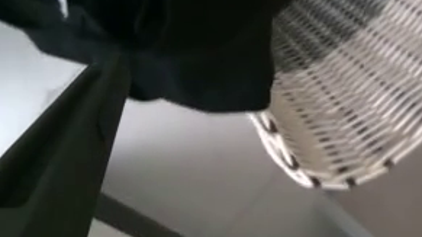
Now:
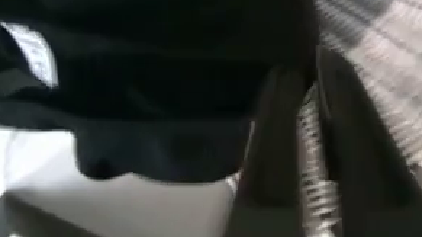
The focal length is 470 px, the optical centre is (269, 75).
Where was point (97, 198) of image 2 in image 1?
[121, 170]
